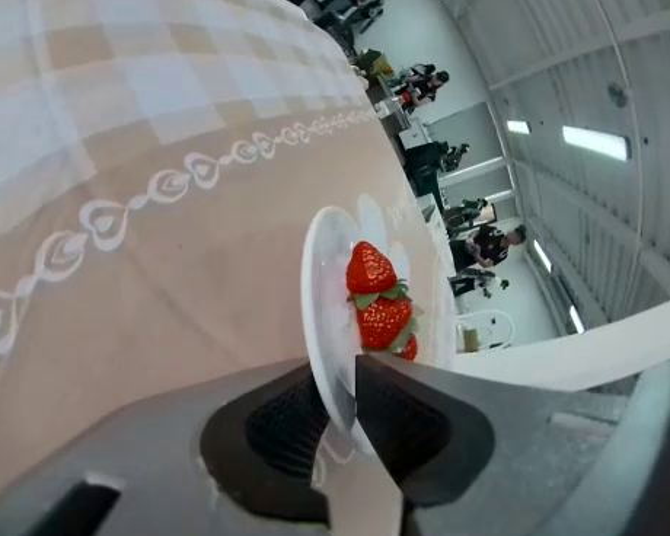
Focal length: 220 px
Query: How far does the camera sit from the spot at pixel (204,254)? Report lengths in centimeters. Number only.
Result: 9.1
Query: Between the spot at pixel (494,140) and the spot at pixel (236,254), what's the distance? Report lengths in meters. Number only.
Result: 6.104
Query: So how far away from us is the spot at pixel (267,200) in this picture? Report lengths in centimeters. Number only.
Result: 12.5
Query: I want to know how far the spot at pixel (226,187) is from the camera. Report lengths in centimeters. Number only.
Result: 10.4
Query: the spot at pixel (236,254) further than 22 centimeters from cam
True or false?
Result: False
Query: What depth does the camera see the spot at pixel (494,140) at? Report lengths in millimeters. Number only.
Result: 3917
